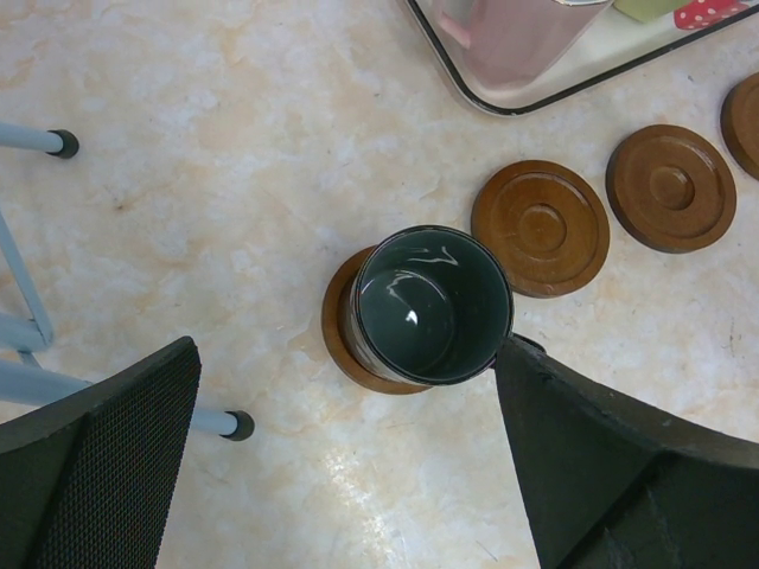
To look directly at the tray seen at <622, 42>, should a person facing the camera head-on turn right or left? left
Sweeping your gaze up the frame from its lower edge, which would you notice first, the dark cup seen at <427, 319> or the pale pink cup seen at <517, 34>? the dark cup
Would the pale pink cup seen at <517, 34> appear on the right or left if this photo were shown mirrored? left
